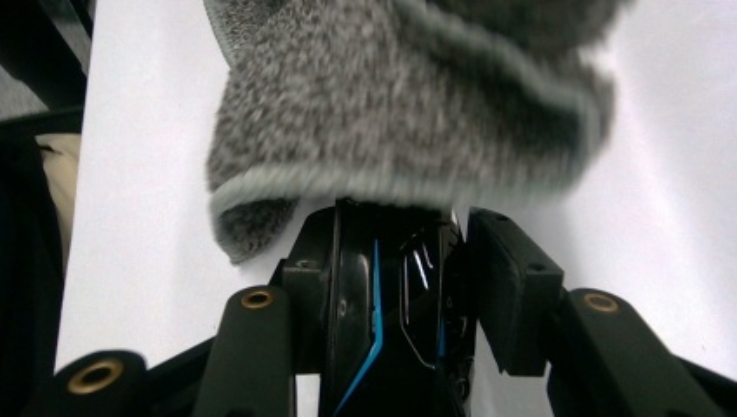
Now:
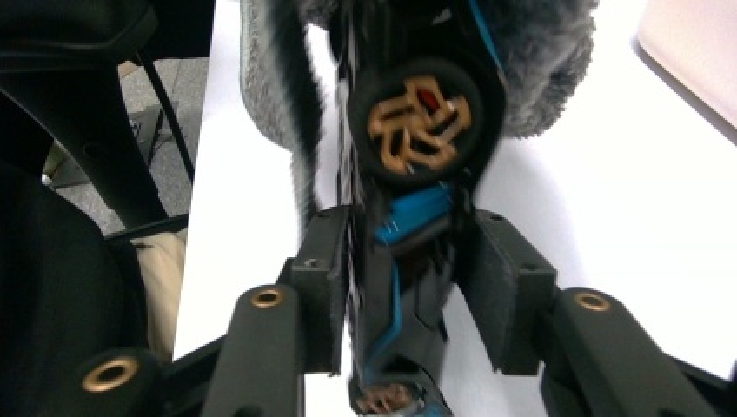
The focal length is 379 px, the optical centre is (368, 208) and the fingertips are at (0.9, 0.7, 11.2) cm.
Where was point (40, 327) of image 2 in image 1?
out of view
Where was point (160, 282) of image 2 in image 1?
[69, 198]
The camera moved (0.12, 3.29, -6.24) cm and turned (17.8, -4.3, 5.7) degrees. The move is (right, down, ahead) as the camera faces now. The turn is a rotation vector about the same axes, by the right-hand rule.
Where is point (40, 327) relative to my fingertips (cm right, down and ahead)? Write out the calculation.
In image 1: out of view, so can't triangulate
Estimated depth ~ 22.9 cm
Right of the camera ~ -20.0 cm
Down from the camera ~ 7.3 cm
From the fingertips = (right, down, depth) - fingertips = (-20.0, 7.3, 22.9) - (0.9, 0.7, 11.2) = (-20.9, 6.6, 11.7) cm
Between the fingers? no
